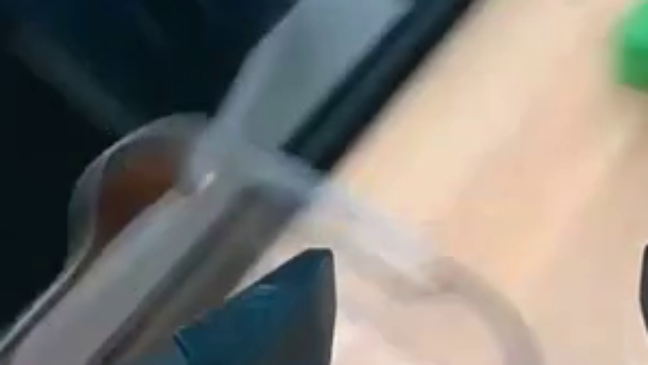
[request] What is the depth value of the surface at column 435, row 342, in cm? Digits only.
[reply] 28.0
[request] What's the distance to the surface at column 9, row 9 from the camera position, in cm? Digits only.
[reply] 119.4
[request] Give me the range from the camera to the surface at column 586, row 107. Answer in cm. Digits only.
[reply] 30.8
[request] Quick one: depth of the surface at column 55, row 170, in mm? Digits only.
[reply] 1418
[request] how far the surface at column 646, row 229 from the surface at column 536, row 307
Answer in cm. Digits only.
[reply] 5.4
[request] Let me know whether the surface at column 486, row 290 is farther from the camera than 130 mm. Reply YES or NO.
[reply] YES.
